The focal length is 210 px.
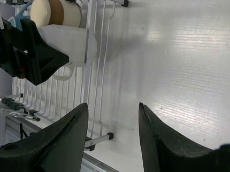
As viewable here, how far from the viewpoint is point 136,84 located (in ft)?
1.428

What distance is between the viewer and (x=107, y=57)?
48.1 centimetres

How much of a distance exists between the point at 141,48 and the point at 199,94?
0.475 ft

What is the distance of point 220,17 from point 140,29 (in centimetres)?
14.9

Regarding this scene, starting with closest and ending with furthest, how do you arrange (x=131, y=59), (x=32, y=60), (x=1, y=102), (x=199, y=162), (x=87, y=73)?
(x=199, y=162), (x=32, y=60), (x=87, y=73), (x=131, y=59), (x=1, y=102)

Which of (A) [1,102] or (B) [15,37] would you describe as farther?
(A) [1,102]

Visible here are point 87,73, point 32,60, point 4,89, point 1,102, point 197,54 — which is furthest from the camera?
point 4,89

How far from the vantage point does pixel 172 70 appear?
15.00 inches

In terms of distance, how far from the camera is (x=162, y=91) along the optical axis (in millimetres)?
397

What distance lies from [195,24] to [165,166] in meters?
0.338

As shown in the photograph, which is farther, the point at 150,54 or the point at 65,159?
the point at 150,54

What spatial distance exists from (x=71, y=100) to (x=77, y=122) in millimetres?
465

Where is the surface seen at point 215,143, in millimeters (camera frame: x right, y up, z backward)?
(165, -95, -340)

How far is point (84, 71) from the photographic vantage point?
39.7 centimetres

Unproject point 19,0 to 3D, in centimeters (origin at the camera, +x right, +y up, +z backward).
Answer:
(-25.7, 22.8, -55.9)

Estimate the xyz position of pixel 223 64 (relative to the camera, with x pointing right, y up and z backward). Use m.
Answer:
(0.172, 0.034, -0.325)

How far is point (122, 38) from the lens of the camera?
45.1 centimetres

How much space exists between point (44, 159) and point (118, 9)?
0.428 metres

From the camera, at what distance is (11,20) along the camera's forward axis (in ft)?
1.475

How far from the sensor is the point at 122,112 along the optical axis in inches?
18.25

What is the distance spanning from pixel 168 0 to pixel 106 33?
0.517ft

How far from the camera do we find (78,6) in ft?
1.511

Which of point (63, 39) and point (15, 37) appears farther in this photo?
point (63, 39)
